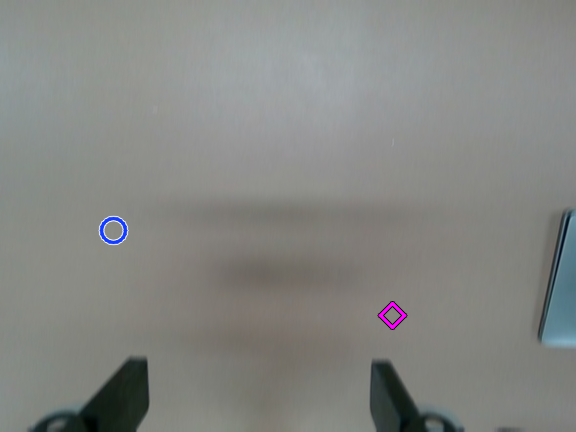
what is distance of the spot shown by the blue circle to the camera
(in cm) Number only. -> 55.7
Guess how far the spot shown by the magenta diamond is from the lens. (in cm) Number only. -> 57.5
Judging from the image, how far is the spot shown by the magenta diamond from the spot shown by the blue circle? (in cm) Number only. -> 43.9
